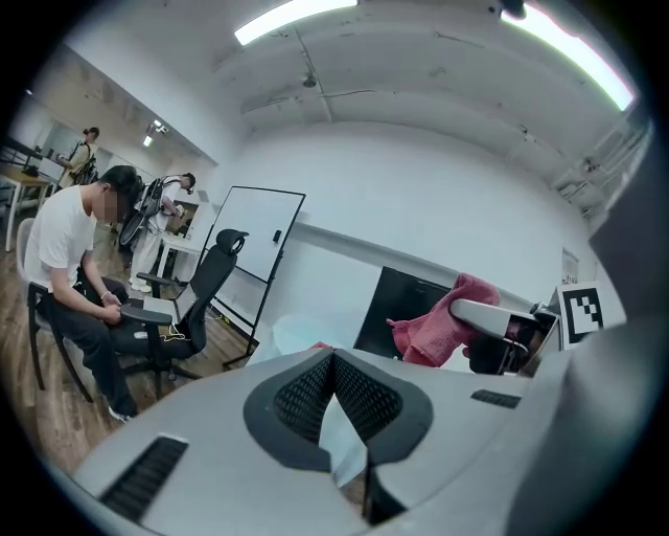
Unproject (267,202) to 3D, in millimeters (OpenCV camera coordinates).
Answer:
(-682, -667, 1468)

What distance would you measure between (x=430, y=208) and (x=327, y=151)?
1.294 m

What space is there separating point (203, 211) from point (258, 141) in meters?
1.476

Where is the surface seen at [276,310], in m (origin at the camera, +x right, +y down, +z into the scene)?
(-0.603, 0.445, 1.568)

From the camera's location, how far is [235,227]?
5.044 ft

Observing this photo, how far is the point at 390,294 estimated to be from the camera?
720mm

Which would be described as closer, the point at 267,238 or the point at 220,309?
the point at 267,238

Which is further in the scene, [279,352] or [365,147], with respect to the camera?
[365,147]

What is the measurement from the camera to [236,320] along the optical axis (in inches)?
69.82

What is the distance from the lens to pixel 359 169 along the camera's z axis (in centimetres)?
143.3

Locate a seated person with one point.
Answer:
(73, 273)

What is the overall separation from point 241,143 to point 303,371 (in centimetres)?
344.8

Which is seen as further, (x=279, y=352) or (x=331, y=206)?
(x=331, y=206)

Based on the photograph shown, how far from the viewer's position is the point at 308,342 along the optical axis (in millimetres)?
699

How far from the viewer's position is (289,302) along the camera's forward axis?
1.545 m

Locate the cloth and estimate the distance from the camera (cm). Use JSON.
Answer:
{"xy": [440, 325], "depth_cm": 17.1}

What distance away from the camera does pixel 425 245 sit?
3.815ft

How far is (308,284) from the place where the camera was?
1.520 metres

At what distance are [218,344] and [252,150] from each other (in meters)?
2.770
